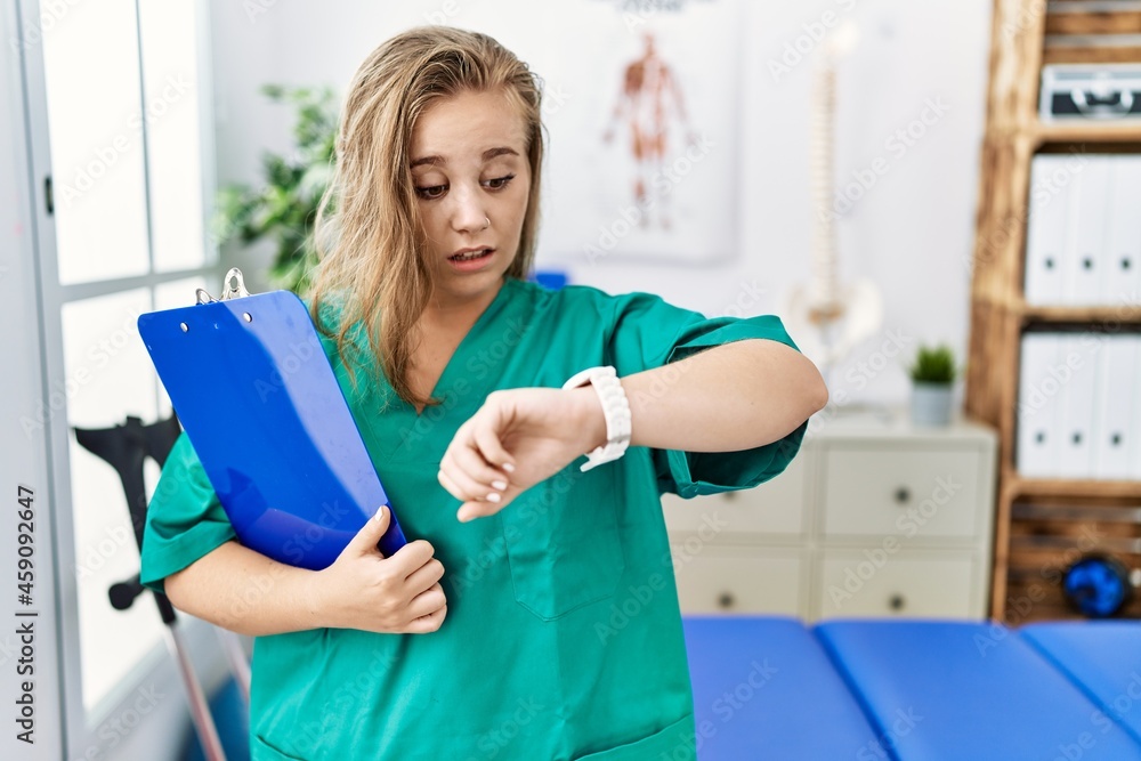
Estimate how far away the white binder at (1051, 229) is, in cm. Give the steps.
Edges: (1055, 155), (1046, 304)
Physical span ≈ 36.2 cm
Span in the image = sqrt((1055 - 1046)^2 + (304 - 155)^2) = 149 px
Focal length ≈ 960 px
Distance from the camera = focal length * physical span / span in the image = 960 * 36.2 / 149 = 233.2 cm
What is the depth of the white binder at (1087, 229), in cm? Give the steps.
Edges: (1092, 155), (1083, 304)
Physical span ≈ 36.2 cm
Span in the image = sqrt((1092 - 1083)^2 + (304 - 155)^2) = 149 px
Distance from the camera = focal length * physical span / span in the image = 960 * 36.2 / 149 = 233.2 cm
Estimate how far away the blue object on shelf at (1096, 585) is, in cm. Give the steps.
Edges: (1061, 585), (1131, 585)
Physical span ≈ 17.7 cm
Span in the image = 1131 - 1061 = 70 px
Distance from the camera = focal length * physical span / span in the image = 960 * 17.7 / 70 = 242.7 cm
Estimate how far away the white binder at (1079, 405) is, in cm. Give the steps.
Edges: (1082, 333), (1073, 477)
Physical span ≈ 35.8 cm
Span in the image = sqrt((1082 - 1073)^2 + (477 - 333)^2) = 144 px
Distance from the camera = focal length * physical span / span in the image = 960 * 35.8 / 144 = 238.7 cm
